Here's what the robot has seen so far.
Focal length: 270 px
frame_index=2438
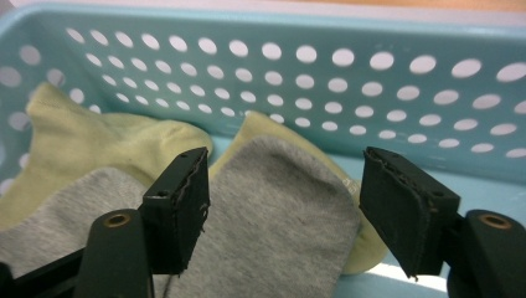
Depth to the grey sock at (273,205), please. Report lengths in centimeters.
12.7
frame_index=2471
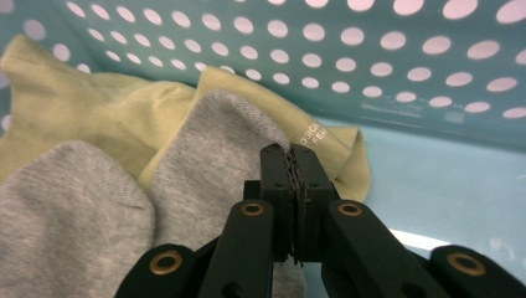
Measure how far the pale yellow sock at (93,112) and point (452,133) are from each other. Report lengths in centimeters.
17.8
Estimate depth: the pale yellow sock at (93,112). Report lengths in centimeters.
12.9
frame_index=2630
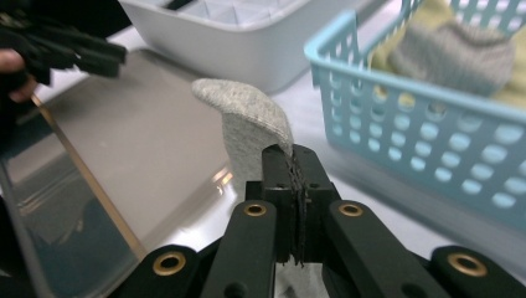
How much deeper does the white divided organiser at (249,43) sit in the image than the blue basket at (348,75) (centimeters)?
7.9
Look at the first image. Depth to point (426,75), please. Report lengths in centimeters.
10.7
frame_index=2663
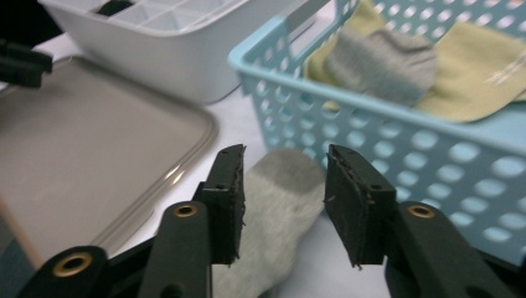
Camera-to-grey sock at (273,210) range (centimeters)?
17.4
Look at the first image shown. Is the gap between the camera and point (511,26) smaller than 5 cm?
nope
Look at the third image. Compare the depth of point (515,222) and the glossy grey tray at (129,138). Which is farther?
glossy grey tray at (129,138)
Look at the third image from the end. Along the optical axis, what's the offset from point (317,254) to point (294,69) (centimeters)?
5.0
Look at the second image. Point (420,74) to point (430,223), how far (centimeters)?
6.7
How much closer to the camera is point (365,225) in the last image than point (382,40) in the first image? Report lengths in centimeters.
2.7
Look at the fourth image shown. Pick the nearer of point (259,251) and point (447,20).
point (259,251)
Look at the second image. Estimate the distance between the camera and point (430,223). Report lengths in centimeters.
12.1
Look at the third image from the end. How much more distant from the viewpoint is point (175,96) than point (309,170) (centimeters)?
5.8
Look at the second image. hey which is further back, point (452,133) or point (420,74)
point (452,133)
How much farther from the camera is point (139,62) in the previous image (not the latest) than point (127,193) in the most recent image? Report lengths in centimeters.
19.1
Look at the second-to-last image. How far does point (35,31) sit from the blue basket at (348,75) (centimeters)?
34.4
